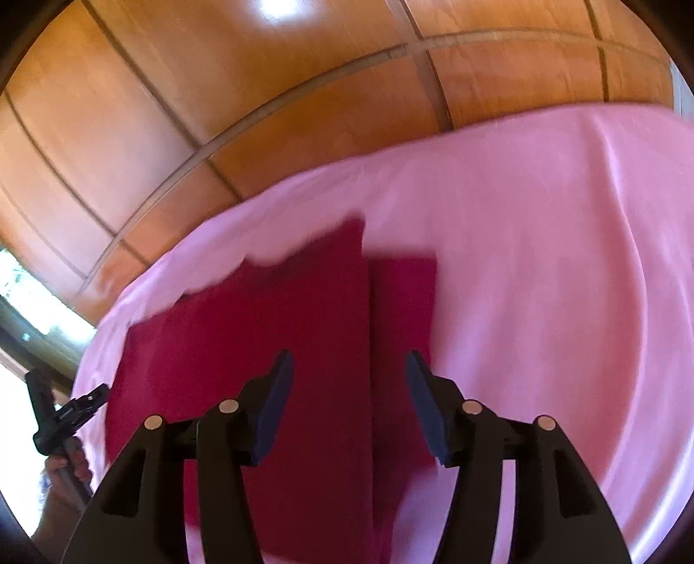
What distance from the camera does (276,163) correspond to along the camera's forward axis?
0.42m

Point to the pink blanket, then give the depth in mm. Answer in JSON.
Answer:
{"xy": [542, 260], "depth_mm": 159}

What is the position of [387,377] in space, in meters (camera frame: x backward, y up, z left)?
(-0.168, -0.057, -0.028)

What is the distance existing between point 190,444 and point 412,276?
7.12 inches

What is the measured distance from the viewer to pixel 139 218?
47.4cm

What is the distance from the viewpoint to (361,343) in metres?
0.18

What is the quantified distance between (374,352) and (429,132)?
0.37 metres

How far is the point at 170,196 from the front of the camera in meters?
0.45

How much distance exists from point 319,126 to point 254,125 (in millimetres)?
107

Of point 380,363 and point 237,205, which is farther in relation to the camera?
point 237,205

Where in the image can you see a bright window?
(18, 282)

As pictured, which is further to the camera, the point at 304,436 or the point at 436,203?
the point at 436,203

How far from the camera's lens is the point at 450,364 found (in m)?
0.16

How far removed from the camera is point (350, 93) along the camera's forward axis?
323mm

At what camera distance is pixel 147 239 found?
0.53m

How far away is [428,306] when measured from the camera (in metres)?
0.18

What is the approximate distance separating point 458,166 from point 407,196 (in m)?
0.07

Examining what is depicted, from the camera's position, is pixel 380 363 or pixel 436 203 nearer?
pixel 380 363

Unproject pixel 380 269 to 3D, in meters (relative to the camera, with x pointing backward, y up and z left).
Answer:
(-0.219, 0.017, -0.028)
